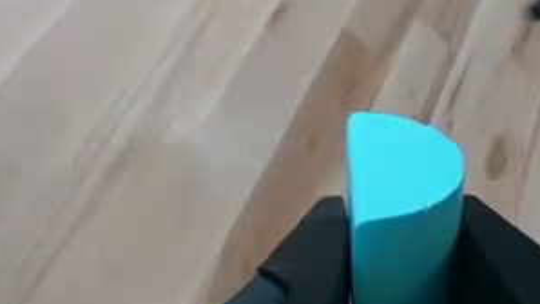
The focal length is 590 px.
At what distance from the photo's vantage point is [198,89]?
13.11 inches

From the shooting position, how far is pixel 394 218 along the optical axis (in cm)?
8.7

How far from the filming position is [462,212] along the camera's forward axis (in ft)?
0.314

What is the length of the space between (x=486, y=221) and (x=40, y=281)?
9.40 inches

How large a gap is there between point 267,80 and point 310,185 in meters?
0.068

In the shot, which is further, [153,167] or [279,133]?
[279,133]

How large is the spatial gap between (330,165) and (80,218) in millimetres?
144

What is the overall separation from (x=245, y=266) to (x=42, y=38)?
0.510 ft

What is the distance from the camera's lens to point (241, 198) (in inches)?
12.98

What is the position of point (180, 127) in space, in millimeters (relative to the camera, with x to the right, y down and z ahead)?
(-47, -13, 324)

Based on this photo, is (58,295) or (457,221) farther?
(58,295)

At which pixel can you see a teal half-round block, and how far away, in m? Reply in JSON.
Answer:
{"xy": [405, 236], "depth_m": 0.088}

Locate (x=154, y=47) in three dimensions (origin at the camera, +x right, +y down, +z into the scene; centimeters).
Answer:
(-6.1, -5.7, 32.8)

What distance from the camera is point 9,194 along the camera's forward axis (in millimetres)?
284

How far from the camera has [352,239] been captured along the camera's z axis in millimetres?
89

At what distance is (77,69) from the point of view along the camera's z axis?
0.309 metres

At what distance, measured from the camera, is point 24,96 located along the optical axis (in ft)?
0.971

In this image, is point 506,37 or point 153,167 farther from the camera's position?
point 506,37
